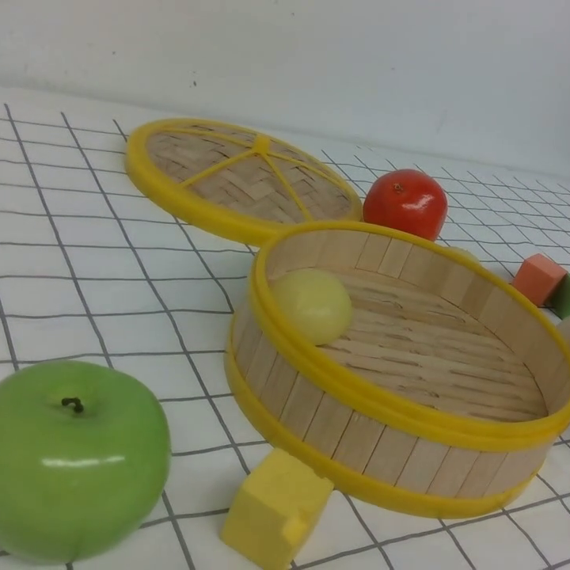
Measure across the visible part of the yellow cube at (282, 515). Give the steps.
Physical size ≈ 3.8 cm
Endpoints: (240, 488), (310, 533)
Size in pixels = sqrt((310 - 240)^2 + (533 - 488)^2) = 83 px
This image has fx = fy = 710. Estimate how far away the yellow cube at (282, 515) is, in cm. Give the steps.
Distance = focal length * physical size / size in pixels = 710 * 3.8 / 83 = 32.5 cm
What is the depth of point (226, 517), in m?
0.344
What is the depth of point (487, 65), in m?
0.926
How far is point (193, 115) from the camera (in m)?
0.767
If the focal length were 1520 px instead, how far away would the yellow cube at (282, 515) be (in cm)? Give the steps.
Distance = focal length * physical size / size in pixels = 1520 * 3.8 / 83 = 69.6 cm
